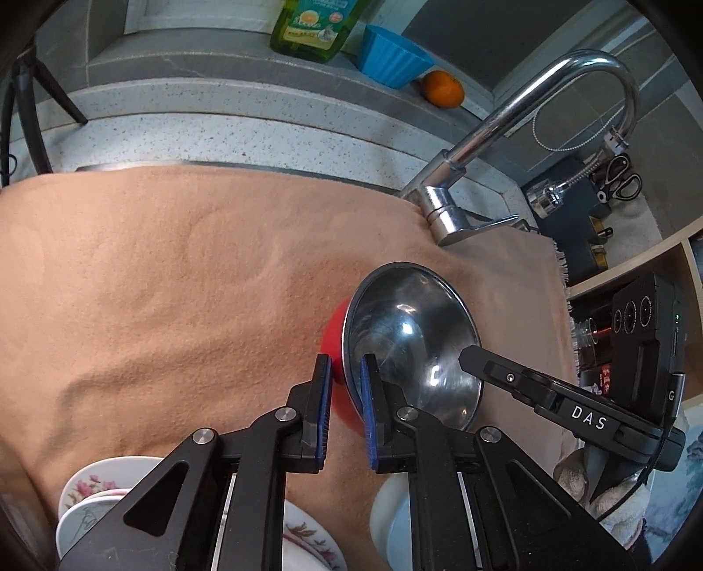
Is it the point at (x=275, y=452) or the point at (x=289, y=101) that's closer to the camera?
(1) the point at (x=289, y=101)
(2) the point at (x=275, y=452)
(2) the point at (x=275, y=452)
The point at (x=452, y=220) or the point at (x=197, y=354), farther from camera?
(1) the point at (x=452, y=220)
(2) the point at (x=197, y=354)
(1) the point at (x=452, y=220)
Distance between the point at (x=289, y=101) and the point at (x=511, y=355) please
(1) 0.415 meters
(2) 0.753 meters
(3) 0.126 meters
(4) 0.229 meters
(1) 0.415 meters
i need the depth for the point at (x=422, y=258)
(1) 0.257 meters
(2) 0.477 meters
(1) 0.257 meters
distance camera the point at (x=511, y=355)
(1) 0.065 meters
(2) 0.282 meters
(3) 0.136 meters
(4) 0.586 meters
(2) 0.282 meters
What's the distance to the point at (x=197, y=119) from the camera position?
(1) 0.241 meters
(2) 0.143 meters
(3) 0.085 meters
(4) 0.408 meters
(1) 0.241 meters
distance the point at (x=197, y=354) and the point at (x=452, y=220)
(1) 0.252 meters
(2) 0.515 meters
(1) 0.252 meters
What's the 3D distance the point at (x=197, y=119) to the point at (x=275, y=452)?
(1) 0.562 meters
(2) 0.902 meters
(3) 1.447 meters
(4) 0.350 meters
(4) 0.350 meters
